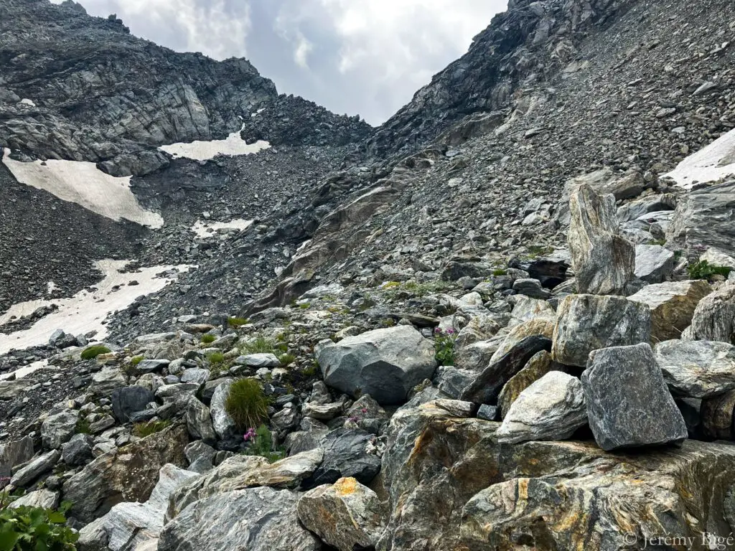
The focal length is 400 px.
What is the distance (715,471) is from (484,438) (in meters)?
1.61

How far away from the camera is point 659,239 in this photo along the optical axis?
1278cm

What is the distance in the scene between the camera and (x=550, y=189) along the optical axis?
874 inches

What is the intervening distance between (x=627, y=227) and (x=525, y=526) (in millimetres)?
13836

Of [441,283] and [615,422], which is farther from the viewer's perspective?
[441,283]

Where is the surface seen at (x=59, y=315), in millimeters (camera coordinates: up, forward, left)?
(-4231, 42906, 32667)

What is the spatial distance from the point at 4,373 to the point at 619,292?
3135 cm

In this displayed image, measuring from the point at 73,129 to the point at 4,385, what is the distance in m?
77.8

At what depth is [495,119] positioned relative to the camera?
45812 millimetres

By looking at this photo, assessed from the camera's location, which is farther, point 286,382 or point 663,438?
point 286,382

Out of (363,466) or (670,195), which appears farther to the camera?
(670,195)

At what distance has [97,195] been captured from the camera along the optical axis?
2598 inches

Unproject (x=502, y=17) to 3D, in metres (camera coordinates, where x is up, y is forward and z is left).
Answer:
(44.43, 69.56, -23.17)

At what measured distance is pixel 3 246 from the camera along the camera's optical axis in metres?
49.1

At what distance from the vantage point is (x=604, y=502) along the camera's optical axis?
2.62 meters

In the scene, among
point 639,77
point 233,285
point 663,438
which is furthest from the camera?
point 233,285

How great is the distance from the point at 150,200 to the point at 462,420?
79104 millimetres

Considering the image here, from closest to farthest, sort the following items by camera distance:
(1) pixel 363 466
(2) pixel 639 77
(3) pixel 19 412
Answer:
(1) pixel 363 466
(3) pixel 19 412
(2) pixel 639 77

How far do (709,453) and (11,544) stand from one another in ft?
18.9

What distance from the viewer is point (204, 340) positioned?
12867mm

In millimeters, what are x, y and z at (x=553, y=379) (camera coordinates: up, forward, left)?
(-971, 3756, -1725)

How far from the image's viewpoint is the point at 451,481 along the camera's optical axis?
368 centimetres

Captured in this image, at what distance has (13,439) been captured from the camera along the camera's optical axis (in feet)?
30.1
